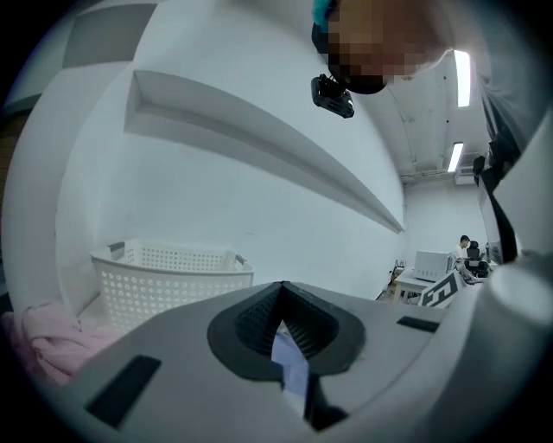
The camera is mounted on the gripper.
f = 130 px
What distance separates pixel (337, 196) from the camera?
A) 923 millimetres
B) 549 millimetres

A

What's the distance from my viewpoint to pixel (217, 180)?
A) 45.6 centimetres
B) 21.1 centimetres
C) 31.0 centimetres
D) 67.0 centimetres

A

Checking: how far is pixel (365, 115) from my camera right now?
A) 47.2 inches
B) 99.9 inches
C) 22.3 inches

A

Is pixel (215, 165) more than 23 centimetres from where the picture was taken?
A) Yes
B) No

A

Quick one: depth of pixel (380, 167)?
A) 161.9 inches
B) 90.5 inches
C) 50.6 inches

C

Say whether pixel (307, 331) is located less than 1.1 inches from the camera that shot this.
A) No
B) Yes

A

